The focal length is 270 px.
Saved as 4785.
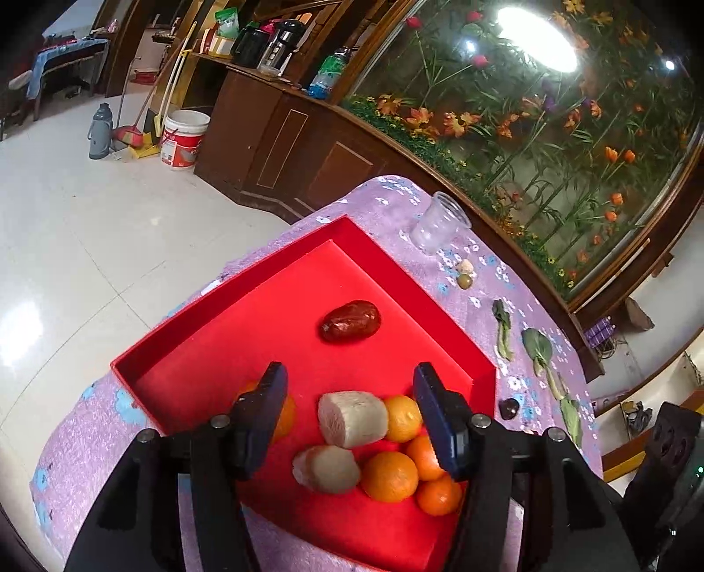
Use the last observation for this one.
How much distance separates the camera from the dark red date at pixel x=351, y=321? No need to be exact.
19cm.
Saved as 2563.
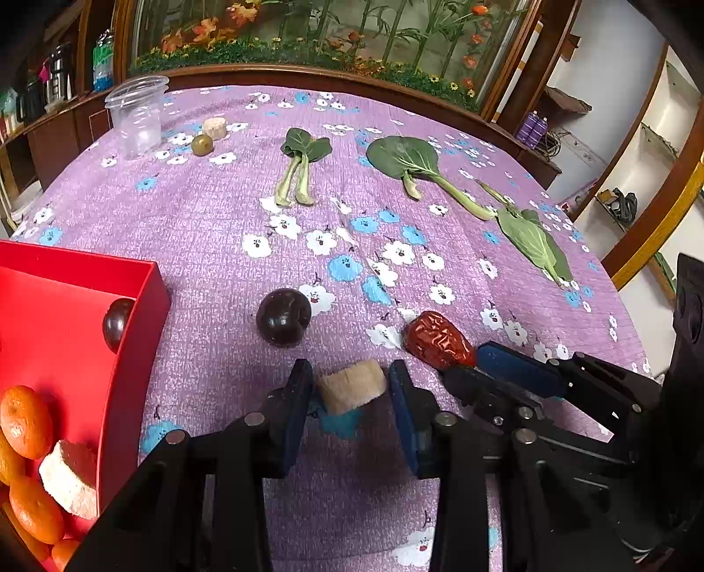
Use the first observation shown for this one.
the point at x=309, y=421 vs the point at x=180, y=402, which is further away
The point at x=309, y=421.
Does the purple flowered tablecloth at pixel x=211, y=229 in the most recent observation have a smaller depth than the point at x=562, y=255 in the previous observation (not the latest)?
Yes.
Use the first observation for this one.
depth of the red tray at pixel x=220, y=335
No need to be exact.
15cm.
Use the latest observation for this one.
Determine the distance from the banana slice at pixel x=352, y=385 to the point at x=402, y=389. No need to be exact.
2cm.
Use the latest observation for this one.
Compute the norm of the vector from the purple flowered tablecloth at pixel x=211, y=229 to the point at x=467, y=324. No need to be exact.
19cm.
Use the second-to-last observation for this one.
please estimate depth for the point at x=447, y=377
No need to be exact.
26cm.
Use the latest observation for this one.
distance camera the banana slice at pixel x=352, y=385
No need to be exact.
10cm.
